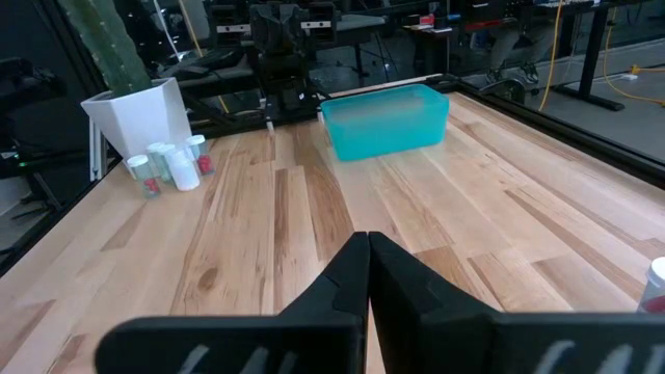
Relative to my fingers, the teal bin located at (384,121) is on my right.
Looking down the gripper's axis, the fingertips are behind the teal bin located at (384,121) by 38.8 centimeters.
